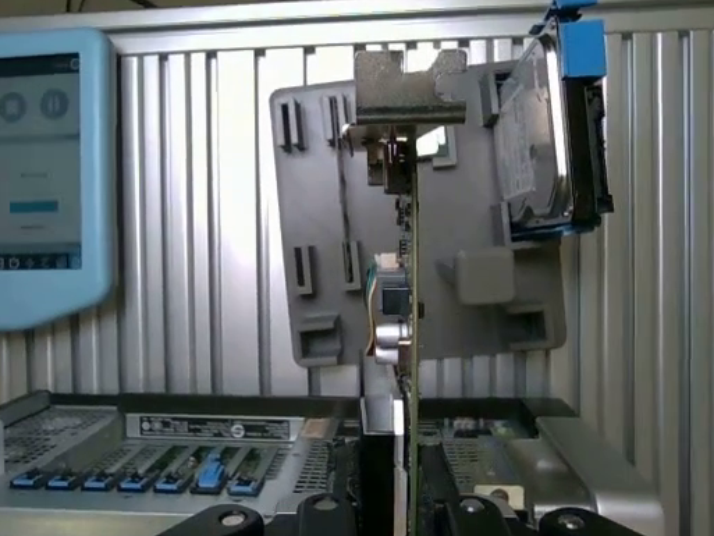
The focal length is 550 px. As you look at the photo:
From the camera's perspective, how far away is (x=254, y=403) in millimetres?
422

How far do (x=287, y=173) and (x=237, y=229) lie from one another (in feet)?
0.198

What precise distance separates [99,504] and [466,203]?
1.004 feet

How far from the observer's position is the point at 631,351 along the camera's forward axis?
0.417 m

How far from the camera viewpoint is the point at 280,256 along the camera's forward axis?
43.2 centimetres

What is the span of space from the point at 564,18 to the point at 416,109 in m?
0.193

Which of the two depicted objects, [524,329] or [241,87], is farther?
[241,87]

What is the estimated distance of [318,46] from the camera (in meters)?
0.427

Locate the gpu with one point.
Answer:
(408,316)

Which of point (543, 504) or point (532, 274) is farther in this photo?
point (532, 274)

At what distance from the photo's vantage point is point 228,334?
436 mm

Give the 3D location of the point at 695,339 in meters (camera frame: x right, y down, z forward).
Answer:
(0.253, 0.053, 0.414)

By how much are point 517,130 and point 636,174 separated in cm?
13.6

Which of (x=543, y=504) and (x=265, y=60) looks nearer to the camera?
(x=543, y=504)

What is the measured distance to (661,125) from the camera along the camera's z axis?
413mm

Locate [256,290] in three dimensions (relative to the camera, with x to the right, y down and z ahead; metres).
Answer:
(-0.080, 0.017, 0.434)

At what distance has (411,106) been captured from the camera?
11.4cm

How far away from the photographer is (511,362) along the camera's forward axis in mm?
422
